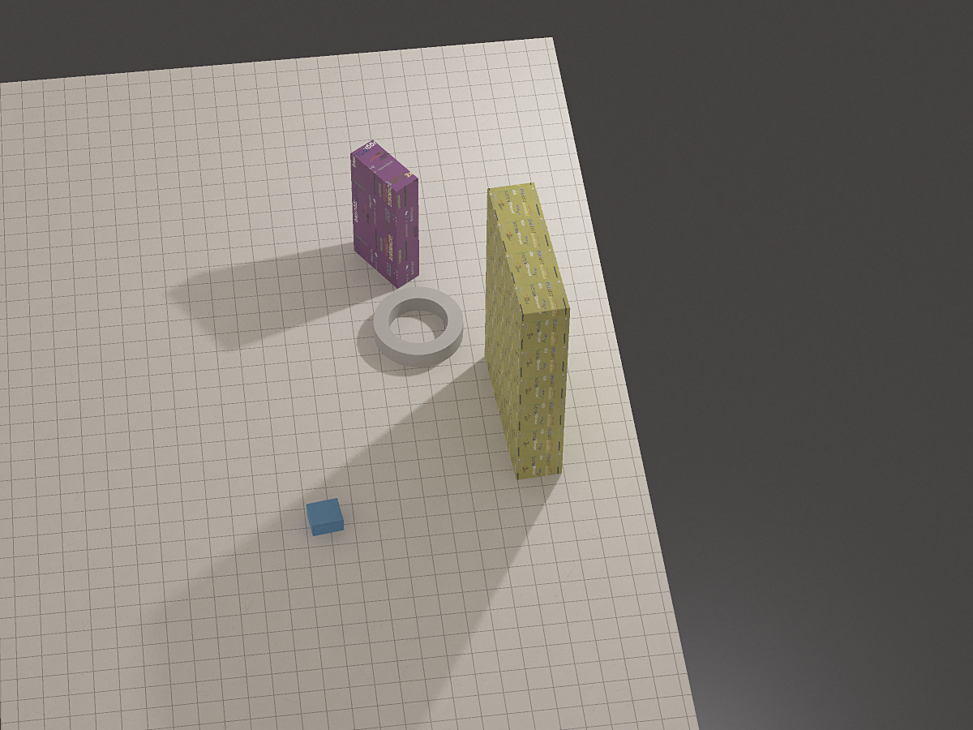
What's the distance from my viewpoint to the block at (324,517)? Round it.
around 3.4 metres

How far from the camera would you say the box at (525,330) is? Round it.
around 3.2 metres

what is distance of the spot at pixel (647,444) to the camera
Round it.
around 4.3 metres

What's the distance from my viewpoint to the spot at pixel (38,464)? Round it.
around 3.4 metres

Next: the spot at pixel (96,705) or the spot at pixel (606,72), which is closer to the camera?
the spot at pixel (96,705)

